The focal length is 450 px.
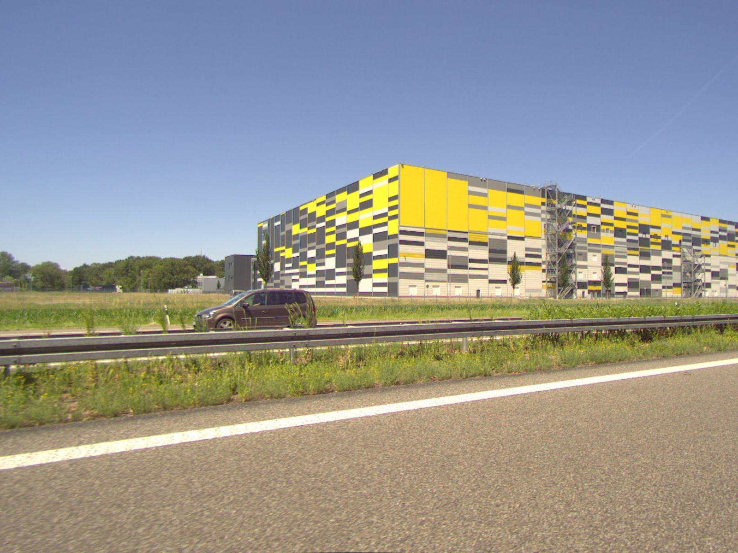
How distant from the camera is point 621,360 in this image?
923 cm

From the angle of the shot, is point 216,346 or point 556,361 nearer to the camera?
point 216,346

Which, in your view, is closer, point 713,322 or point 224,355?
point 224,355

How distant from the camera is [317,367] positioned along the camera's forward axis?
21.1 ft

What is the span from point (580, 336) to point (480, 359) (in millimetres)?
4354

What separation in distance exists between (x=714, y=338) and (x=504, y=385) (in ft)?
30.4

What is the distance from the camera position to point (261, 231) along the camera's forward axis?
70972 millimetres

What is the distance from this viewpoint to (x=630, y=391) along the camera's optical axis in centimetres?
655

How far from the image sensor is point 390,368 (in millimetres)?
7009

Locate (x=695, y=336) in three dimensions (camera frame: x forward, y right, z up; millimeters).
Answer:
(11994, 8429, -1496)

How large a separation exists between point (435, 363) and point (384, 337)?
1.34 m

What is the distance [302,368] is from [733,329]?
43.6ft

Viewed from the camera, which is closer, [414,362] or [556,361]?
[414,362]

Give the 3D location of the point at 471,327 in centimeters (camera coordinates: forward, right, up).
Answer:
(964, 216, -104)

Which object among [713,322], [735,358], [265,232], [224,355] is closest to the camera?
[224,355]

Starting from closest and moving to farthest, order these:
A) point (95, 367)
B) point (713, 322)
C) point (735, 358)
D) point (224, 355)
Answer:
point (95, 367) < point (224, 355) < point (735, 358) < point (713, 322)

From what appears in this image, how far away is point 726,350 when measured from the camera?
423 inches

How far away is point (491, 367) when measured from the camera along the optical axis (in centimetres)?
796

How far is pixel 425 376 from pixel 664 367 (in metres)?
4.77

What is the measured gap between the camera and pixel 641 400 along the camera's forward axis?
6.03 m

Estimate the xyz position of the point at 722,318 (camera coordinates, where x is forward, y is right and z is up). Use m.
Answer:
(14.34, 10.88, -1.24)

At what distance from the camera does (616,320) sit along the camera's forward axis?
12480 mm

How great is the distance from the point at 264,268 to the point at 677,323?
53906 millimetres
